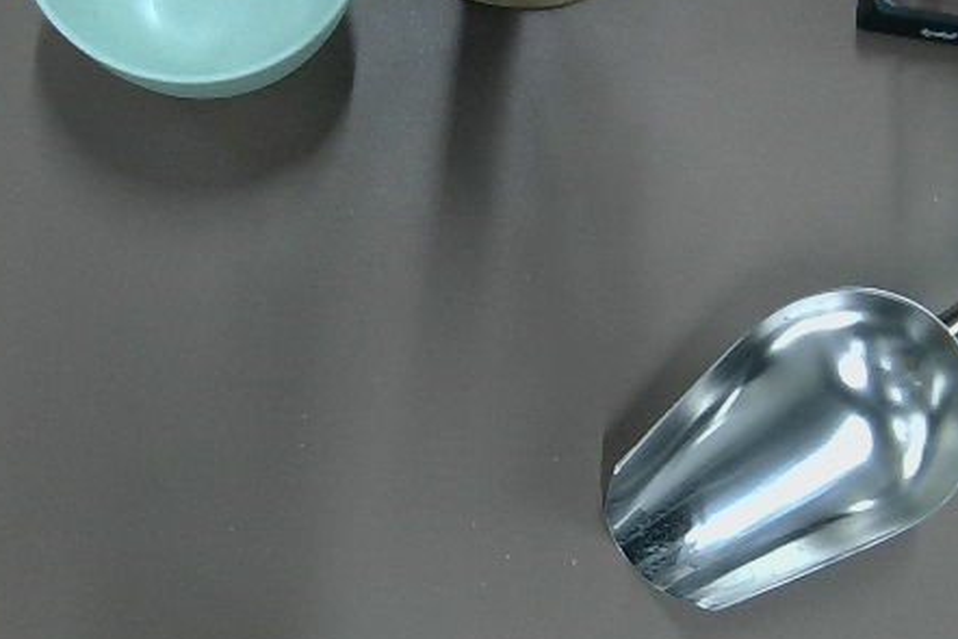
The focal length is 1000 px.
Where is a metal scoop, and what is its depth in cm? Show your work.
Pixel: (829, 434)
Edge pixels: (829, 291), (931, 511)
Size in pixels = √((931 − 829)² + (511 − 291)²) = 242 px
True size ≈ 9.3 cm
Distance from the camera = focal length × true size / size in pixels = 1000 × 9.3 / 242 = 38.4 cm
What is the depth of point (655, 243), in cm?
43.1
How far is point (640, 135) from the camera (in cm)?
43.7
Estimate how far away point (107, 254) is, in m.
0.419
